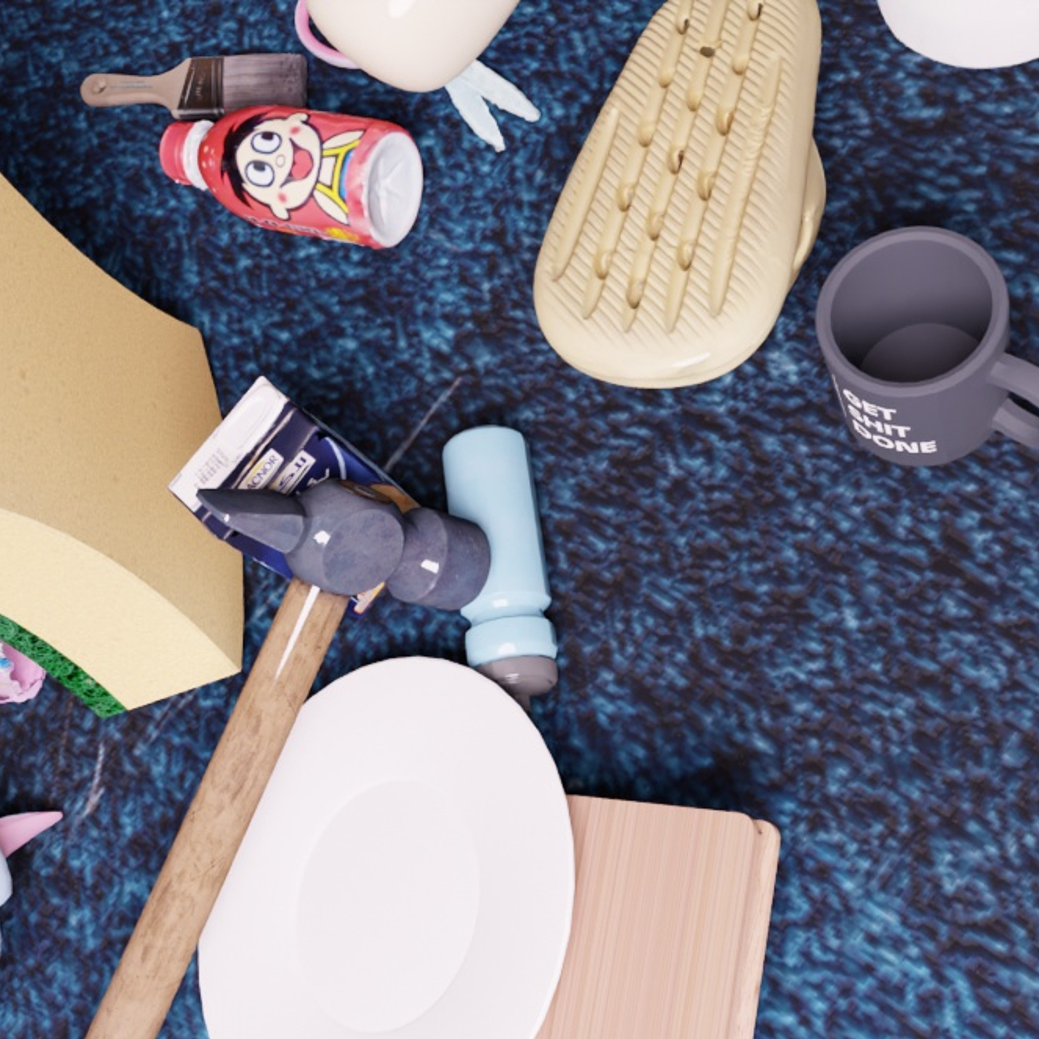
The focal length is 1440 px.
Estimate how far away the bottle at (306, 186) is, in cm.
73.1
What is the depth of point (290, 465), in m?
0.607
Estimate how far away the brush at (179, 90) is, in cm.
80.2
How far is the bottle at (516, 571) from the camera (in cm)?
63.7
